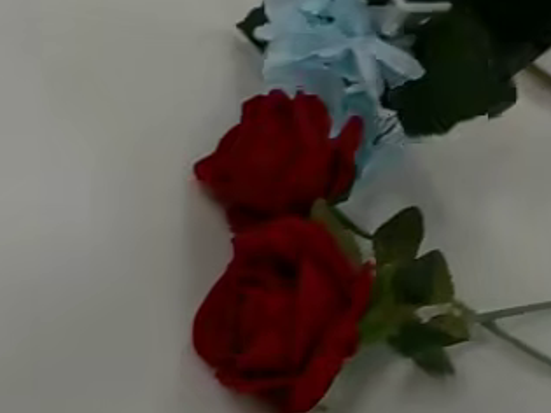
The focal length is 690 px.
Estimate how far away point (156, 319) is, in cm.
32.7
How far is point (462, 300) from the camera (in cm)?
44.6
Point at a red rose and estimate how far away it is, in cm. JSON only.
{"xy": [285, 314], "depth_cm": 28.1}
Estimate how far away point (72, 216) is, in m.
0.34
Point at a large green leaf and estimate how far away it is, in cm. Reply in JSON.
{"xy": [462, 69], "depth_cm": 43.7}
